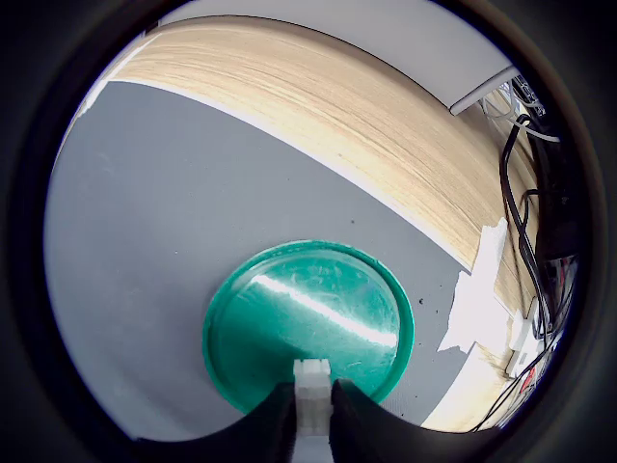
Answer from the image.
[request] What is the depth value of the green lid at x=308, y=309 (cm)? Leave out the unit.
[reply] 10.1
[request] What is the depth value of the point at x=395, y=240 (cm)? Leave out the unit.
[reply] 11.4
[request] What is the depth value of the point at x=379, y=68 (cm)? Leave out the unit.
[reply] 12.8
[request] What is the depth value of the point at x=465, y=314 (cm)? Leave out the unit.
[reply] 11.8
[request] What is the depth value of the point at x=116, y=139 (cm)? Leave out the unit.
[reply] 9.3
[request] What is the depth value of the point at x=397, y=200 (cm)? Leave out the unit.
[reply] 11.7
